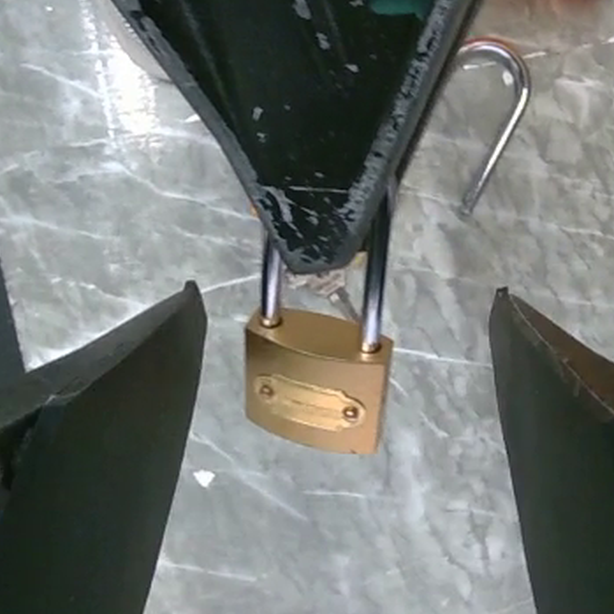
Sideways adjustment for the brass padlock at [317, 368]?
0.2 in to the left.
